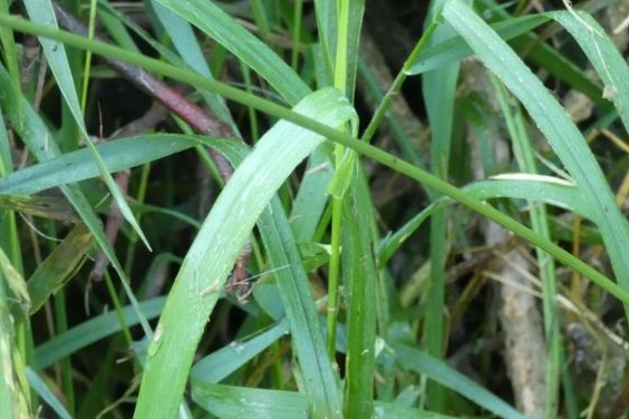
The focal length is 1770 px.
What's the camera's distance to the brown stick seen at (161,93)?
[1] 5.6 inches
[2] 11.3 inches
[3] 23.0 inches
[4] 2.7 inches
Answer: [3] 23.0 inches
how wide would u say the brown stick seen at (161,93) is
Answer: 0.2 inches
I'd like the distance from the camera to the green grass blade seen at (583,176).
[1] 20.0 inches
[2] 14.1 inches
Answer: [1] 20.0 inches
